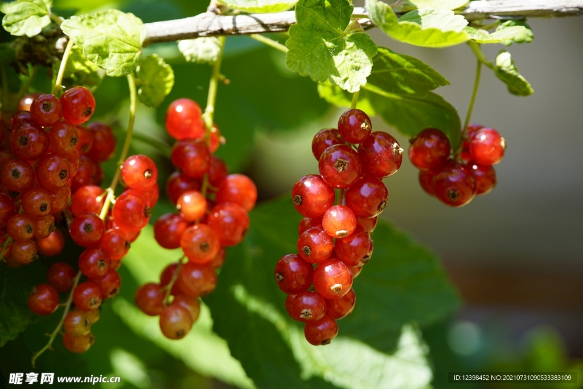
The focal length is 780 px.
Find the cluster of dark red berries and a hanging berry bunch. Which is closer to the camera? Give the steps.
Cluster of dark red berries: at (194, 221), depth ~ 19.0 cm
Hanging berry bunch: at (336, 224), depth ~ 15.8 cm
Compare the depths: 15.8 < 19.0
Closer: hanging berry bunch
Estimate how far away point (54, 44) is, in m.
0.177
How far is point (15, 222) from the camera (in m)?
0.158
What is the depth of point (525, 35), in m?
0.167
